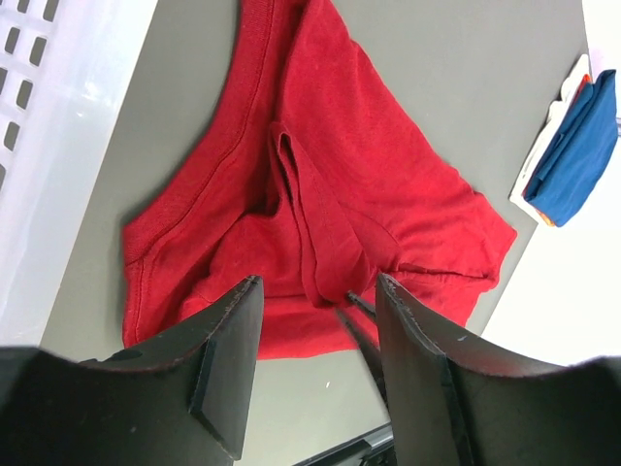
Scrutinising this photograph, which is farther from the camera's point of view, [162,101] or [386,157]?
[386,157]

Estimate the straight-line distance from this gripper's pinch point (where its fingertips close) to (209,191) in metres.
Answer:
0.114

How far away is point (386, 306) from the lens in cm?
12.1

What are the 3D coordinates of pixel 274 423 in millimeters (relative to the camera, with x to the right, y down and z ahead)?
(-44, 202, 400)

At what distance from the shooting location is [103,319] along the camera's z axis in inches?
8.66

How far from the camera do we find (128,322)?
217 millimetres

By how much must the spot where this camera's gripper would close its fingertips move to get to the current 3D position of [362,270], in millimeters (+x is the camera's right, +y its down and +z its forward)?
(41, 14, 194)

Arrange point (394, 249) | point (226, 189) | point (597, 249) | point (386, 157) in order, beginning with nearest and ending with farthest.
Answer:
1. point (226, 189)
2. point (386, 157)
3. point (394, 249)
4. point (597, 249)

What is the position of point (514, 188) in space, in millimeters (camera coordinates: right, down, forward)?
(329, -74, 621)

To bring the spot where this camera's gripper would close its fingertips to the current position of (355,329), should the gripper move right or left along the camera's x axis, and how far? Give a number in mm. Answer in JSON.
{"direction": "right", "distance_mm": 31}

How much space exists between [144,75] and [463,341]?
185mm

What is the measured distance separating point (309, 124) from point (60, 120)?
0.623 feet

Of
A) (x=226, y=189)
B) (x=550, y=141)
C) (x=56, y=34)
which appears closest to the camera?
(x=56, y=34)

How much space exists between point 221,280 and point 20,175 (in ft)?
0.582

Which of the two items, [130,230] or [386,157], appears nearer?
[130,230]

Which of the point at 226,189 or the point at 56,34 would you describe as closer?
the point at 56,34

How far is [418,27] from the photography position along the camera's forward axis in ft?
1.011

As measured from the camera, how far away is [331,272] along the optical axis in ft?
1.061

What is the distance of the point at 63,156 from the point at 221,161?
14.2 cm

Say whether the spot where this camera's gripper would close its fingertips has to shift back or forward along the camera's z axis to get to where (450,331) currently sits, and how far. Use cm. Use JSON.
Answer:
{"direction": "back", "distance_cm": 6.1}

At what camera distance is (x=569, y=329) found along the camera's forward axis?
0.798 meters

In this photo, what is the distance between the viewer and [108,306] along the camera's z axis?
0.219m

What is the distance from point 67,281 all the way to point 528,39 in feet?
1.736

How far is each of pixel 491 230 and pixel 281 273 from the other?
0.433 meters

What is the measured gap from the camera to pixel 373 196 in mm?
343

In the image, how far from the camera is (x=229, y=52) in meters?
0.209

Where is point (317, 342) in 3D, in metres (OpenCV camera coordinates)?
(0.002, 0.101, 0.352)
